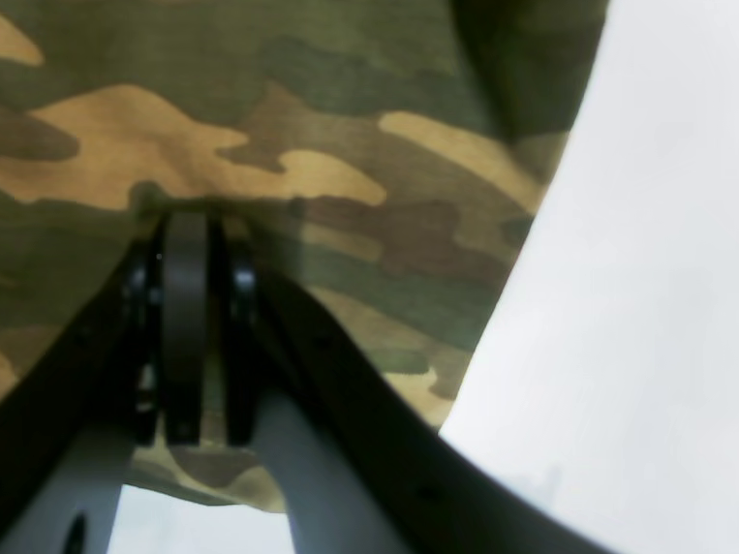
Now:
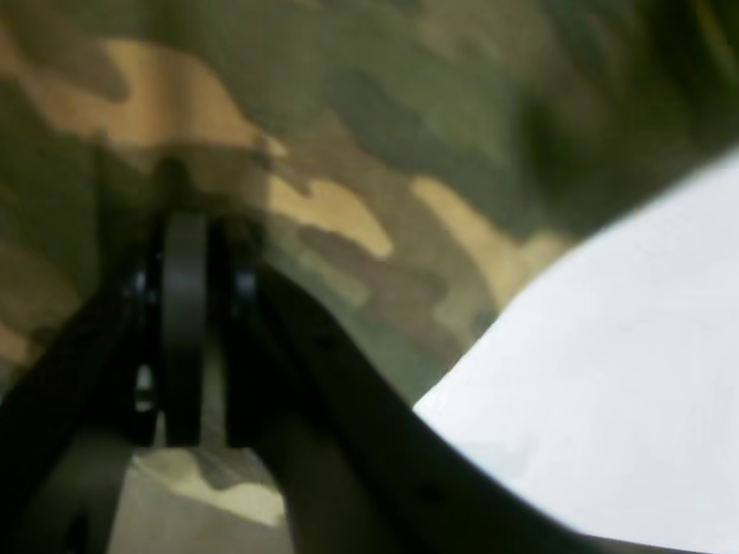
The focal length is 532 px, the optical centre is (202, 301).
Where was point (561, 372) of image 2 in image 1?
[266, 543]
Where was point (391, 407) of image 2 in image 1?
on the gripper
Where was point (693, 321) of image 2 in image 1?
hidden
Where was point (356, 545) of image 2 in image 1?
on the gripper
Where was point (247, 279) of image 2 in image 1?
on the gripper
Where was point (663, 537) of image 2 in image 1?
out of view
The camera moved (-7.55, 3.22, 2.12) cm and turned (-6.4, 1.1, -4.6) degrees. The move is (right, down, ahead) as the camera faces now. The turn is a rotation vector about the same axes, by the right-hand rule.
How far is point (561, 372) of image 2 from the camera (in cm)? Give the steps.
In image 1: (266, 543)
Lens distortion: small
Corrected for the turn = (266, 543) rotated by (6.4, -1.1, 4.6) degrees = (237, 478)
Disparity in x = 237 - 561 = -324 px
Pixels from centre = 237 - 202 = 35 px
Depth = (focal length * move right - pixels from centre * move ahead) / disparity = (532 * (-7.55) - 35 * 2.12) / (-324) = (-4016.6 - 74.2) / (-324) = -4090.8 / (-324) = 12.6 cm
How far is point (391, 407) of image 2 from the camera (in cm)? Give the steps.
In image 1: it moves with the camera, so can't triangulate
Depth by eye: about 6.7 cm
